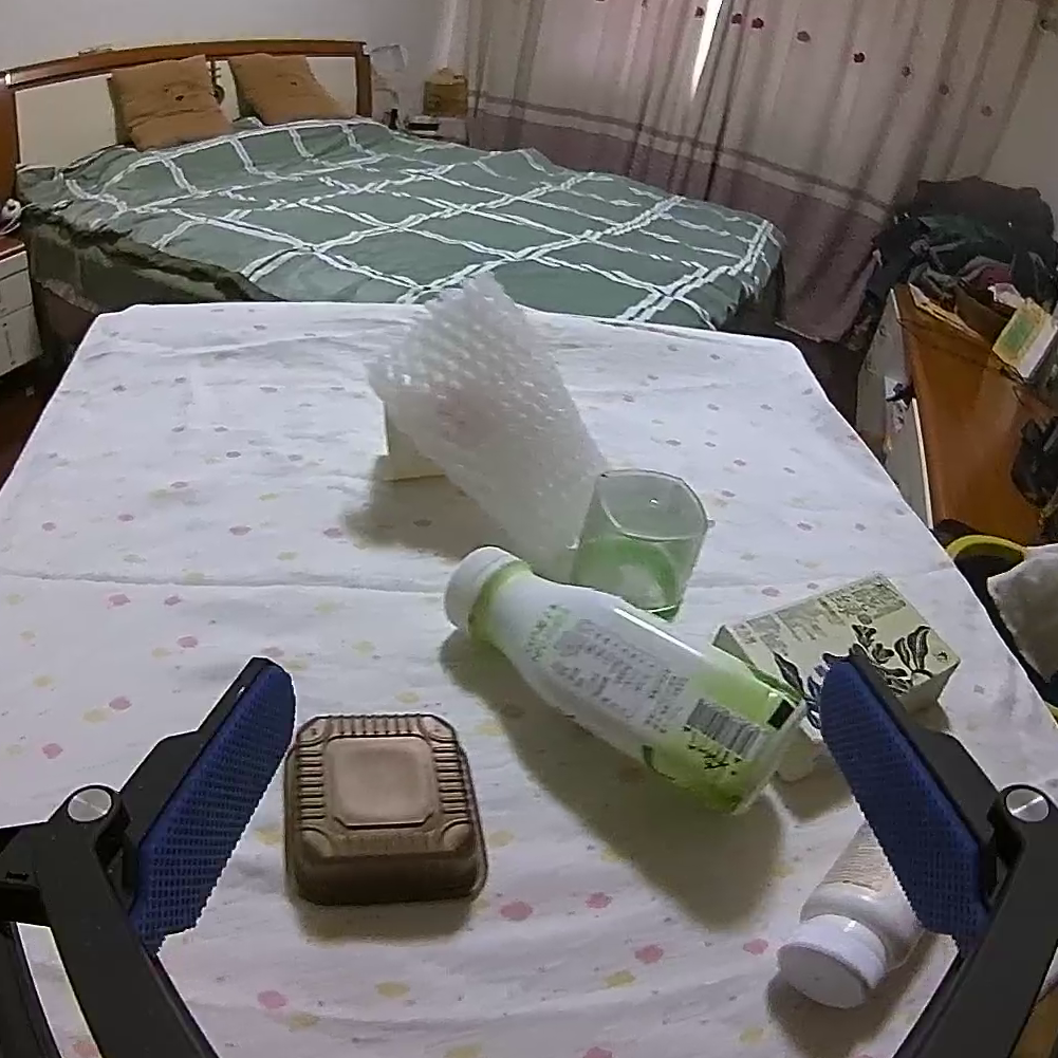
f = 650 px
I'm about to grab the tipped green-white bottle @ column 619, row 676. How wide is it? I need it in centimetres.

around 4.8 centimetres

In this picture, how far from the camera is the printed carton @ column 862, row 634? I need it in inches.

around 11.1 inches

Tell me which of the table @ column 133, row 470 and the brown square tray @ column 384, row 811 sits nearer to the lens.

the brown square tray

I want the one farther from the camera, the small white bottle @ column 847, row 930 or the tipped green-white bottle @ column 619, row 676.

the tipped green-white bottle

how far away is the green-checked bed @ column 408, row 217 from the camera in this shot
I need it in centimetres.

around 148.1 centimetres

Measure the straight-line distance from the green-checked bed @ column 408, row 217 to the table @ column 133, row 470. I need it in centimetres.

around 133.1 centimetres

